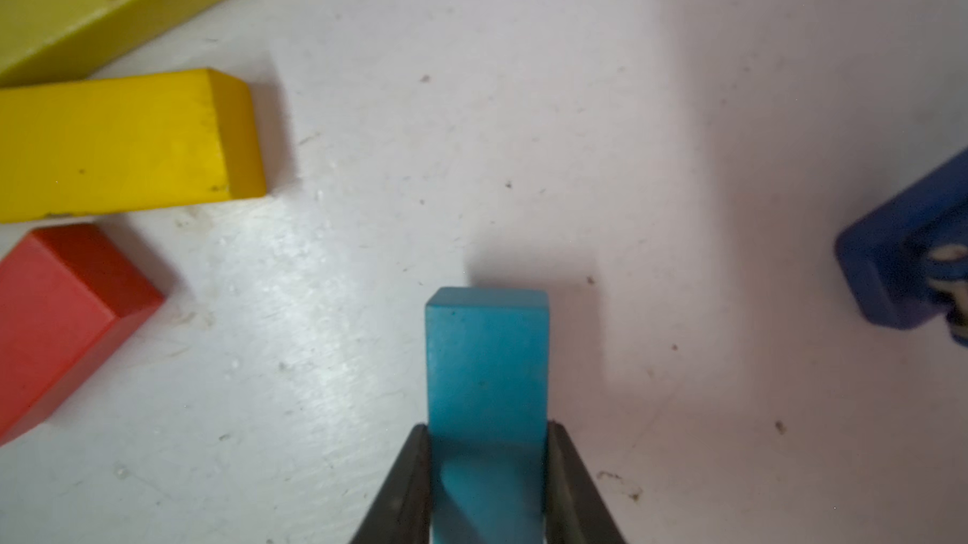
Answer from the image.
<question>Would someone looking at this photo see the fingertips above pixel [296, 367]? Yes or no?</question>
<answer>No.</answer>
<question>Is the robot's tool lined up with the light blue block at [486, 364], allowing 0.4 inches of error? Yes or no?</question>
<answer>No.</answer>
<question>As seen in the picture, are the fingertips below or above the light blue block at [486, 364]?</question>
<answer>Below.</answer>
